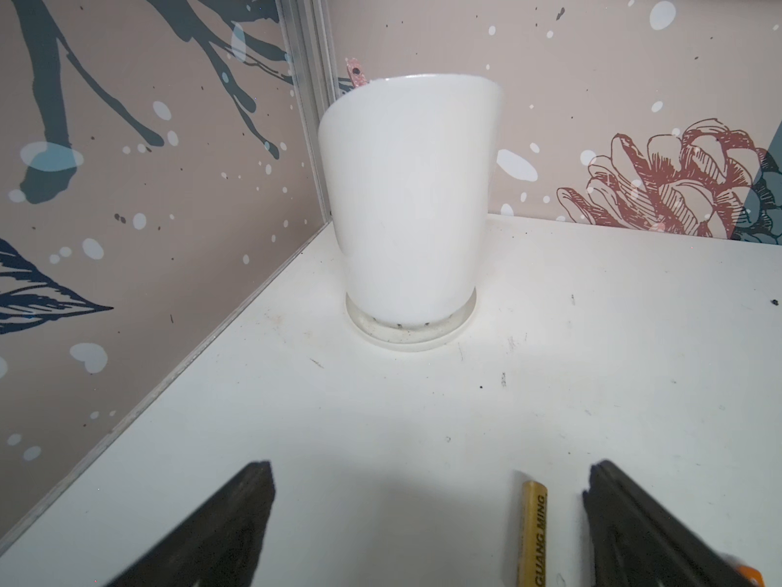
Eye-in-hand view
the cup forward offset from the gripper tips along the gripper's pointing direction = 14.0 cm.
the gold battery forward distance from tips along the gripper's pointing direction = 3.2 cm.
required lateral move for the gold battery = Right.
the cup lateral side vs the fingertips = Left.
